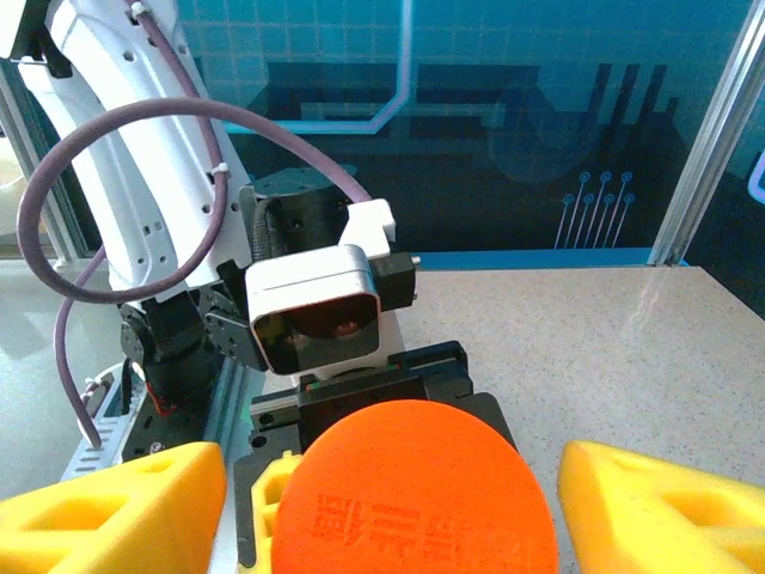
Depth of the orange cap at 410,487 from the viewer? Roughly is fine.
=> 8 centimeters
